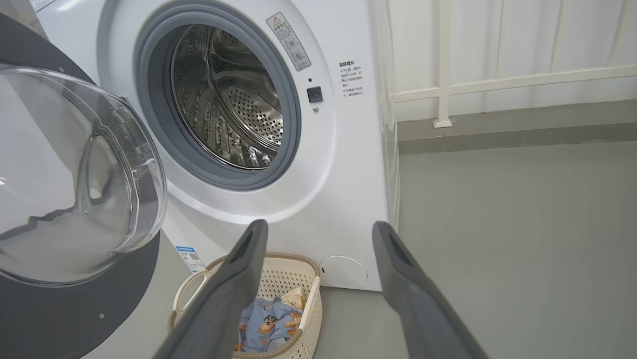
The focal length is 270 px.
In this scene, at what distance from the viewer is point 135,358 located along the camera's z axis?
0.570 meters

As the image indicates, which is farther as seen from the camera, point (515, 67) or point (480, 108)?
point (480, 108)

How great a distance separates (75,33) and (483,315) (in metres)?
0.917

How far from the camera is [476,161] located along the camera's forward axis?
1.018m

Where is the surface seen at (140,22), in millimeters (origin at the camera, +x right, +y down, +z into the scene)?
(-289, -256, 418)

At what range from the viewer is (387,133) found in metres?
0.443

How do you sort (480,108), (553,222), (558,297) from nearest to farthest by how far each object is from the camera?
(558,297), (553,222), (480,108)

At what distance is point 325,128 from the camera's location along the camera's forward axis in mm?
433

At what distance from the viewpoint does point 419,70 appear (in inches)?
42.43

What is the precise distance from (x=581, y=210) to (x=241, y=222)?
0.878 m

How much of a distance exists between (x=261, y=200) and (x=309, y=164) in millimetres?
149

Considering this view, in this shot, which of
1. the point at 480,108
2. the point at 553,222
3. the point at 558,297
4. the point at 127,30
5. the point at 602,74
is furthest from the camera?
the point at 480,108

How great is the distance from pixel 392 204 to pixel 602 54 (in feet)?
3.462

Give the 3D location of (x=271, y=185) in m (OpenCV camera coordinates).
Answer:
(-0.094, 0.013, 0.531)

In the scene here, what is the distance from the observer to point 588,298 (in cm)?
49.2

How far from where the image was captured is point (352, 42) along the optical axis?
34.3 centimetres

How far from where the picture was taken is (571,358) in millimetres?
415

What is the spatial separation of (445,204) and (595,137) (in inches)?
25.97

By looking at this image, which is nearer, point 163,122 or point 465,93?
point 163,122

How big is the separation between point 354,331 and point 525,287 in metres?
0.364

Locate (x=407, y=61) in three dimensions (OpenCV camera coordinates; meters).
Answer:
(0.356, -0.472, 1.076)

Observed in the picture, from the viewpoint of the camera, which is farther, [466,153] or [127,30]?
[466,153]

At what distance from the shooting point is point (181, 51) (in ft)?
1.754
